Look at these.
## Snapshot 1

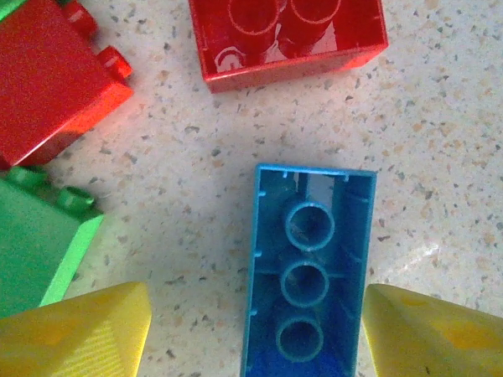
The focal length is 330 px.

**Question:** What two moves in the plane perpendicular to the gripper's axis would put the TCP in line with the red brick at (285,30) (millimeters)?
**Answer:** 8 to the right / 69 up

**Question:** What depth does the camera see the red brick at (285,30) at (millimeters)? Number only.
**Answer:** 96

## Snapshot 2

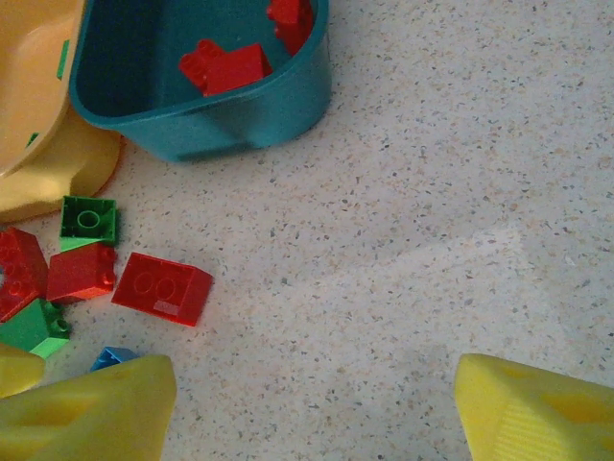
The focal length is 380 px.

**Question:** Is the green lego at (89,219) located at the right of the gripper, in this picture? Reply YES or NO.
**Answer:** NO

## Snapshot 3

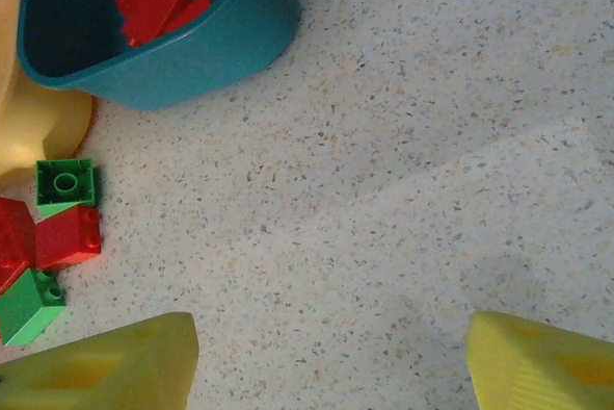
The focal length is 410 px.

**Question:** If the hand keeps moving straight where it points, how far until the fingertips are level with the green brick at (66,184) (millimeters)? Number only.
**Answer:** 167

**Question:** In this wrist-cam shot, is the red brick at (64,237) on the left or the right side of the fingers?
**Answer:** left

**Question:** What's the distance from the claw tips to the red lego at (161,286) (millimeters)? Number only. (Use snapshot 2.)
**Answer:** 146

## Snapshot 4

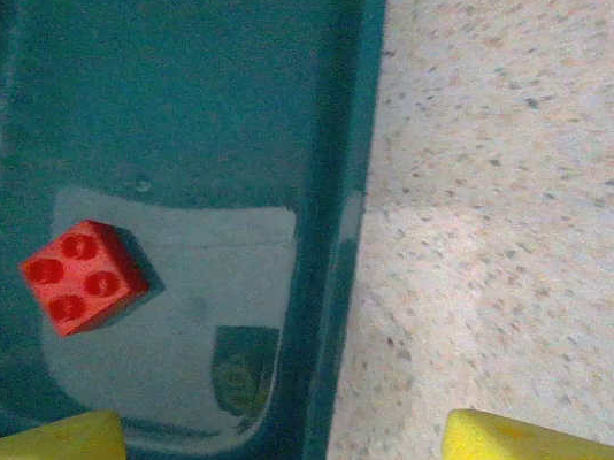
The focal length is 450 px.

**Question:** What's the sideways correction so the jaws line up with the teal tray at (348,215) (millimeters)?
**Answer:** 16 to the right

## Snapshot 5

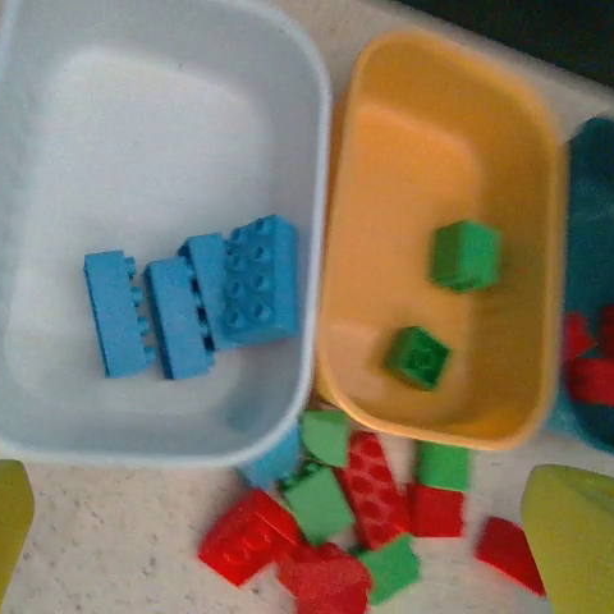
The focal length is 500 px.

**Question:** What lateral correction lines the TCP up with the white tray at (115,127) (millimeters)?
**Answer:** 96 to the left

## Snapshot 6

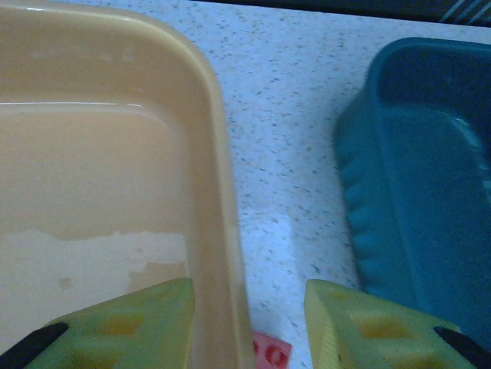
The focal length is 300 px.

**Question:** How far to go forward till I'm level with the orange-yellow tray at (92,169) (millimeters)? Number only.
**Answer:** 93

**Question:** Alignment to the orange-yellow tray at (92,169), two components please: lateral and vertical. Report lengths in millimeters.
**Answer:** 94 to the left / 0 up

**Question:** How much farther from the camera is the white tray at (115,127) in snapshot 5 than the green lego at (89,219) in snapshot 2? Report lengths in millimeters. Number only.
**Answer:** 39

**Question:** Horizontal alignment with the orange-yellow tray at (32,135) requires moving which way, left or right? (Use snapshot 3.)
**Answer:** left

